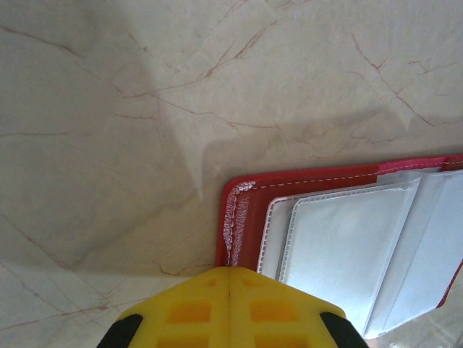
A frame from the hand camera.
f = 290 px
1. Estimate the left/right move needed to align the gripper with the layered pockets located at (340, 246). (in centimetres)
For the layered pockets located at (340, 246): 4.2 centimetres to the right.
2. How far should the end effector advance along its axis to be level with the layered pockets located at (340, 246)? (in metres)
0.017 metres in the pointing direction.
